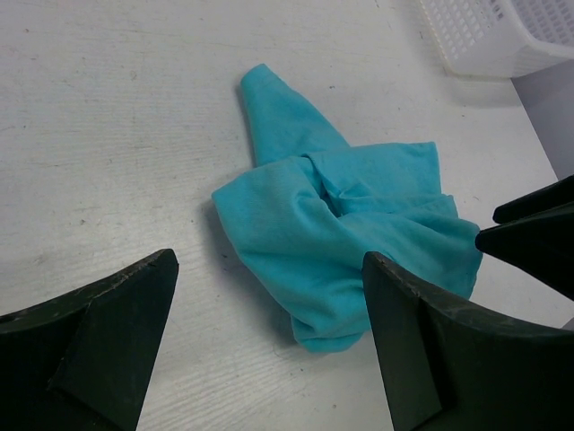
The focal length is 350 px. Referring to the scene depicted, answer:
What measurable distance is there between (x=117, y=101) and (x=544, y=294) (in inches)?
20.62

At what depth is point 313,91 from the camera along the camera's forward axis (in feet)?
1.15

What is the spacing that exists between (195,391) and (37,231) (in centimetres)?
13.7

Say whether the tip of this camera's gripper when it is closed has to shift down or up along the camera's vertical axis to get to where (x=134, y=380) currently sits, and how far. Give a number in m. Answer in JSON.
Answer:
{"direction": "down", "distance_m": 0.034}

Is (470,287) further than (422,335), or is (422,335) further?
(470,287)

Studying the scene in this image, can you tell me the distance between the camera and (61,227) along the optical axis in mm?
212

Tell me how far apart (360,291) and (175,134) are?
175mm

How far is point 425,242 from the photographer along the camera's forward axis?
0.24 metres

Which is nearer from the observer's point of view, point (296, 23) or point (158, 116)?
point (158, 116)

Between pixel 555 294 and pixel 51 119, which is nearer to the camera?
pixel 51 119

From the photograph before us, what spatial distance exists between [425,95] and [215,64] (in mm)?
279

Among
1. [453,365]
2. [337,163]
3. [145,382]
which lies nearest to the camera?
[453,365]

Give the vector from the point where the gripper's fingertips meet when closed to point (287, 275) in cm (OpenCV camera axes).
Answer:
(1.0, 1.8, 7.1)

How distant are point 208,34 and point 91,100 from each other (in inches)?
4.85

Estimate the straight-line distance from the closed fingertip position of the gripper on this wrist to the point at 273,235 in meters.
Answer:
0.07

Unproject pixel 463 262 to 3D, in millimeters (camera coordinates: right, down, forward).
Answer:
(136, 33, 261)

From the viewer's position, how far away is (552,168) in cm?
59.4

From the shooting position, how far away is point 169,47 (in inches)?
11.22

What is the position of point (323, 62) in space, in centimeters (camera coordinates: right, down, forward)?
(4.5, -16.4, 36.9)

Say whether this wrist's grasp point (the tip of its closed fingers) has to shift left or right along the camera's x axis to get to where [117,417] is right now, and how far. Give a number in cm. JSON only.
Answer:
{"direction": "left", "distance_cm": 4.1}

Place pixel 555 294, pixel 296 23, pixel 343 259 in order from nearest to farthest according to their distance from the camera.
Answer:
pixel 343 259 → pixel 296 23 → pixel 555 294

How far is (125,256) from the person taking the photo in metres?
0.22

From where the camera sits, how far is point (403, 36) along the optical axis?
18.07 inches

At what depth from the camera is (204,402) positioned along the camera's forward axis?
222mm

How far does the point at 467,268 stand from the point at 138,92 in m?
0.28

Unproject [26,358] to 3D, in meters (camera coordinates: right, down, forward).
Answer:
(-0.047, 0.026, 0.064)

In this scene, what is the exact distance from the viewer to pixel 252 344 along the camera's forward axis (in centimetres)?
24.7
